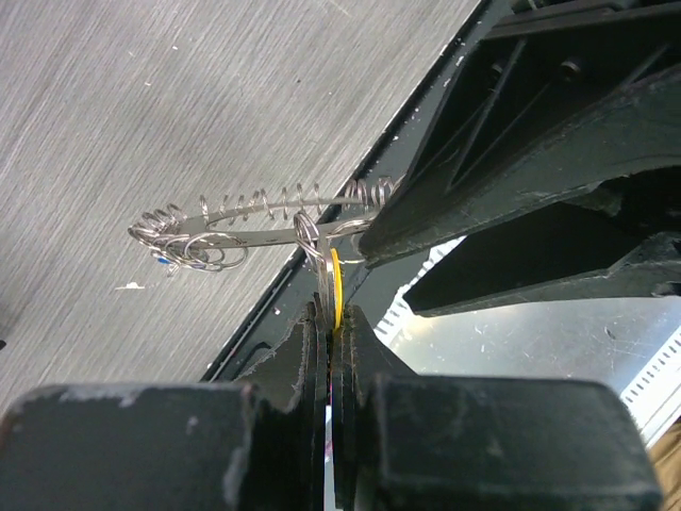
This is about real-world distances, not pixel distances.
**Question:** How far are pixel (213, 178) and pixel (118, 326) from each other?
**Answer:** I get 15.7 cm.

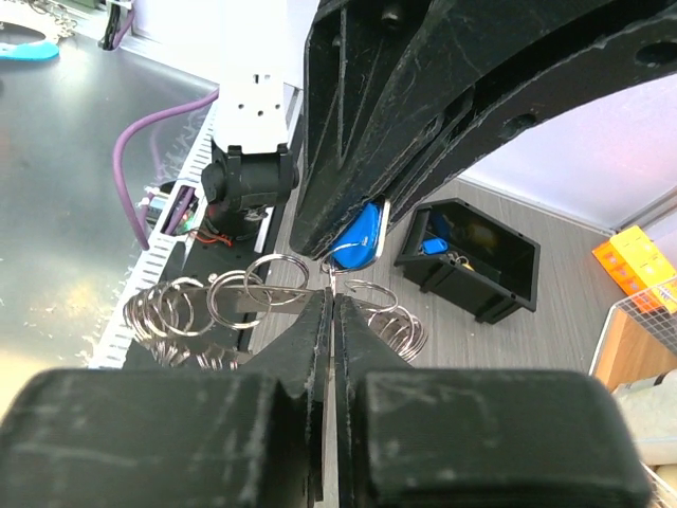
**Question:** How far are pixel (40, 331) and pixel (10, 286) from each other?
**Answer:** I get 5.8 cm.

